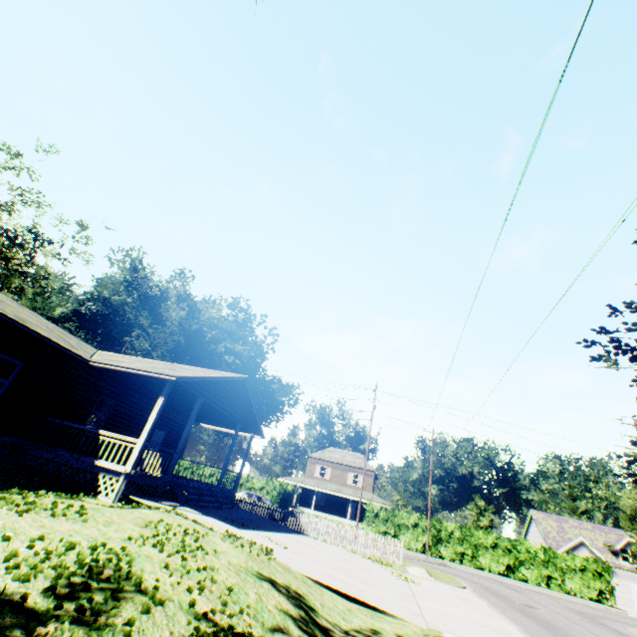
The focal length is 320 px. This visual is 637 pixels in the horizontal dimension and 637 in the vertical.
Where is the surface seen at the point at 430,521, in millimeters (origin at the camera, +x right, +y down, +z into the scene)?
(11744, 21244, 33406)

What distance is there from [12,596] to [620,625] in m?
29.0

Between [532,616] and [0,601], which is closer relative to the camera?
[0,601]

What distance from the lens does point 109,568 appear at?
14.7 feet

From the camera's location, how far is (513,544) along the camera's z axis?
30.8 meters

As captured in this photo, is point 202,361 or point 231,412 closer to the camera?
point 231,412

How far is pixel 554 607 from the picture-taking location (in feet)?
60.3

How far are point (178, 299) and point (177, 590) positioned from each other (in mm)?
64808

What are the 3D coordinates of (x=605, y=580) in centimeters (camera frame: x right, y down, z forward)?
(2572, 2349, 2853)

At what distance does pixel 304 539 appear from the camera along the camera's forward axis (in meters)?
15.4

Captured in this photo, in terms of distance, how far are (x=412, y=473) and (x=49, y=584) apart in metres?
85.2

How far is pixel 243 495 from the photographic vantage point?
82.9 ft

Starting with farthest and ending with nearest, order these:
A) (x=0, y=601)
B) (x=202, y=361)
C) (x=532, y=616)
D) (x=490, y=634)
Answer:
(x=202, y=361) → (x=532, y=616) → (x=490, y=634) → (x=0, y=601)

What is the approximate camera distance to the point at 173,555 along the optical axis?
18.6 feet

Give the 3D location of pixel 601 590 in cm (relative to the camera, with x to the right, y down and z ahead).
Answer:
(2527, 2429, 2842)

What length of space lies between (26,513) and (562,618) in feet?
73.2

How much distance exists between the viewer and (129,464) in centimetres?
1138

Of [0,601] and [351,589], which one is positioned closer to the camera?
[0,601]

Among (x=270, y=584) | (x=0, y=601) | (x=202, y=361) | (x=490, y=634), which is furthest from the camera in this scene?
(x=202, y=361)

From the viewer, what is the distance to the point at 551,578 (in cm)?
2903

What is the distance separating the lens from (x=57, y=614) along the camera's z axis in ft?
10.5

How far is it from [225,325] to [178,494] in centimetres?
5330

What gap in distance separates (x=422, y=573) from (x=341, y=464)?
31.9 meters
